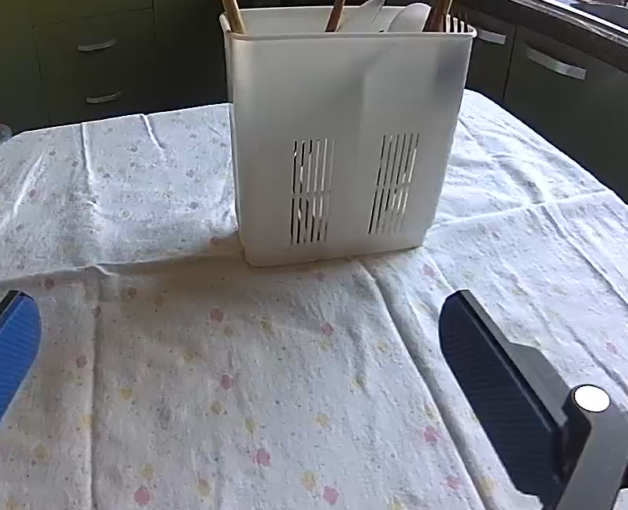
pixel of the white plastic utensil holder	(343, 133)
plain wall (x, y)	not in the image
